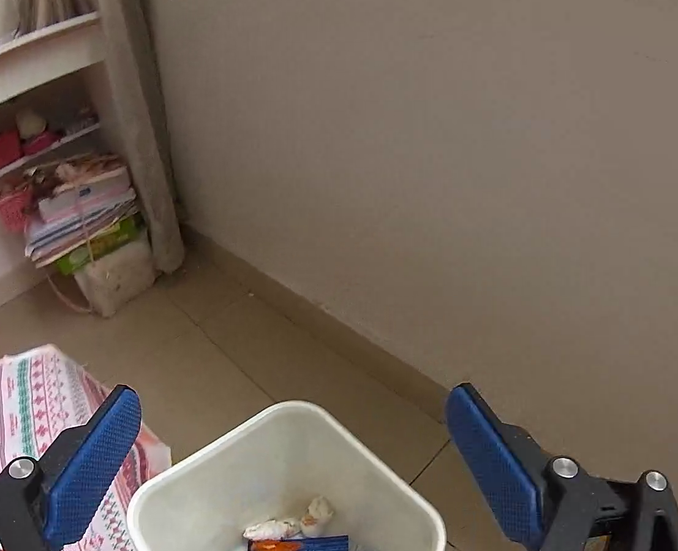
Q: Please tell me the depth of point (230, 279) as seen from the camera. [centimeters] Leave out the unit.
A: 95.2
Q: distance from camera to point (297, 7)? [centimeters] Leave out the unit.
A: 42.2
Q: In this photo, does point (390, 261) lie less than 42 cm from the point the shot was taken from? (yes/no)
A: No.
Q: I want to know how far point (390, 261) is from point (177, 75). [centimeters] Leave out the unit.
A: 63.5
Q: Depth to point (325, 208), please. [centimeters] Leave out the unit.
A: 59.0
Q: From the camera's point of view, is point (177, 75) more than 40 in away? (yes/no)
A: No.
